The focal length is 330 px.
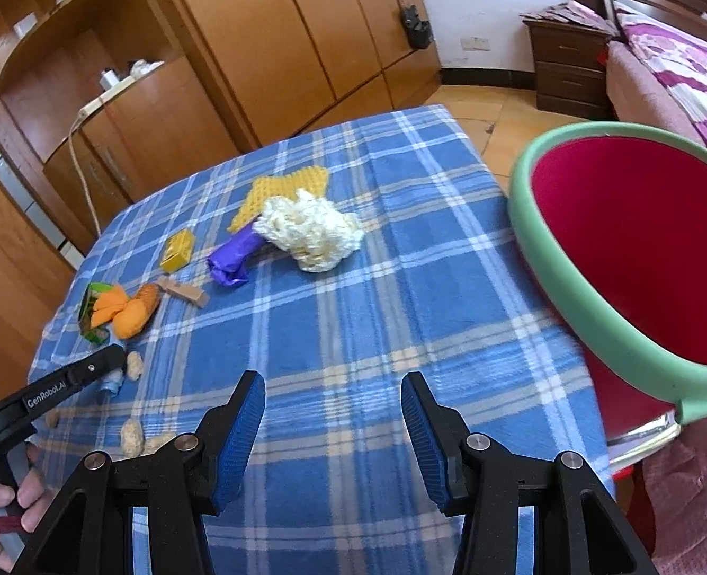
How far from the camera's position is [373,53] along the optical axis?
115.9cm

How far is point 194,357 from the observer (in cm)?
20.6

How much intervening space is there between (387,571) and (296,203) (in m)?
0.222

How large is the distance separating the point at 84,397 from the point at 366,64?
1.426 m

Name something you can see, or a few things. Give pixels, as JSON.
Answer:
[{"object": "red bin", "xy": [661, 261]}]

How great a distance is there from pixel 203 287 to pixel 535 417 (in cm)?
25.2

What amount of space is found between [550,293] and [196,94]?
936 millimetres

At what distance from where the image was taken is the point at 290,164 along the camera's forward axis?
349 mm

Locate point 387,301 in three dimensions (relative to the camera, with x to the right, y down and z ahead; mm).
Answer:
(20, 8, 191)

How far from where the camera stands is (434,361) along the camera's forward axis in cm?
15.9

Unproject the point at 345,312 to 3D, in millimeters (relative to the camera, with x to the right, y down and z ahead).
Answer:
(-5, 15, 195)

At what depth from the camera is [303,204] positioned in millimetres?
218

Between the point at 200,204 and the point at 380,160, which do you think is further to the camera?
the point at 200,204

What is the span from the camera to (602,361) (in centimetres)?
12.7

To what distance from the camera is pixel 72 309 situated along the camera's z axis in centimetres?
31.4

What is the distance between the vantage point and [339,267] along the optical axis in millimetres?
221

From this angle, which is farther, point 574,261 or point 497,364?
point 574,261

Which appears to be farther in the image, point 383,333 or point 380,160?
point 380,160
